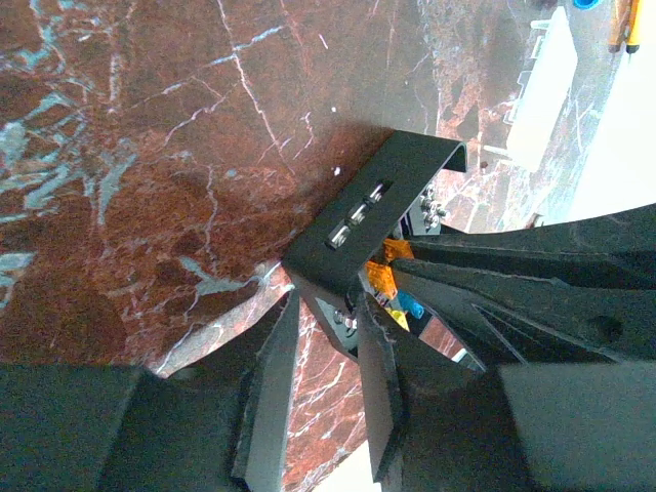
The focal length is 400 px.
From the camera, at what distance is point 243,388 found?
6.6 cm

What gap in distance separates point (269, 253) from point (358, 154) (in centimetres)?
5.7

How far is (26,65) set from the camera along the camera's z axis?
0.258 ft

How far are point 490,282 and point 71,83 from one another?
0.125 metres

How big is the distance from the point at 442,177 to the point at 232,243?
0.484ft

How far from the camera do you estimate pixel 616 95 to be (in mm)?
536

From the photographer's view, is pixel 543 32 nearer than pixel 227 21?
No

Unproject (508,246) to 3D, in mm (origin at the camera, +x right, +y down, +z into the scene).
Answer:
(60, 0, 134)

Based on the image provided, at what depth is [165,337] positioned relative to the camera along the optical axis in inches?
4.99

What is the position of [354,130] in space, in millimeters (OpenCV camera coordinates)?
(10, -47, 161)

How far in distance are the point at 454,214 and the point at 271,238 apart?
163 millimetres

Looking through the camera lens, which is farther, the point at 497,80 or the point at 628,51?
the point at 628,51

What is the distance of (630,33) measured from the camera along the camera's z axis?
471mm

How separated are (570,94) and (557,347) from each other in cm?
36.8

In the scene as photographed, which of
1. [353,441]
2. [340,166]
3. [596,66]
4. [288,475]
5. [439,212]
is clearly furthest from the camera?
[596,66]

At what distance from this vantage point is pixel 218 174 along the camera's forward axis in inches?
4.76

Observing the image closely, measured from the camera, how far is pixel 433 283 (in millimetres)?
142

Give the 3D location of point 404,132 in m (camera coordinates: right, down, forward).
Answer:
(0.033, -0.051, 0.177)

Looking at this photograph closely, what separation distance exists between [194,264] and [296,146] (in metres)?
0.054

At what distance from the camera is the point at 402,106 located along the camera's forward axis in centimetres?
18.0

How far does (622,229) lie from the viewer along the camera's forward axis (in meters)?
0.115

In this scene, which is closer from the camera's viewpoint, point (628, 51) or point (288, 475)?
point (288, 475)

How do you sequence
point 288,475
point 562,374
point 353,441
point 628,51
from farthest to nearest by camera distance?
point 628,51 → point 353,441 → point 288,475 → point 562,374
